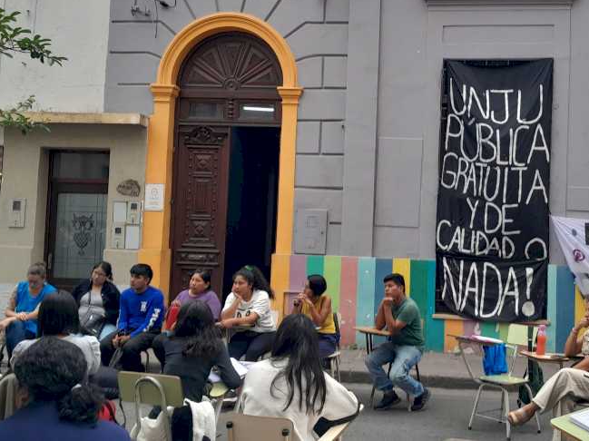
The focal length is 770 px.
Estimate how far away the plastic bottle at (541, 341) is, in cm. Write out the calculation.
Edges: (542, 324), (540, 354)
Actual size: about 29.8 cm
Apparent size = sqrt((542 - 540)^2 + (354 - 324)^2) = 30 px
Depth = focal length * actual size / apparent size = 770 * 29.8 / 30 = 764.9 cm
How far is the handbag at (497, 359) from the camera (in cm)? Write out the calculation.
Edges: (495, 343), (495, 375)
Actual size: about 31.5 cm
Apparent size = 375 - 343 = 32 px
Depth = focal length * actual size / apparent size = 770 * 31.5 / 32 = 758.0 cm
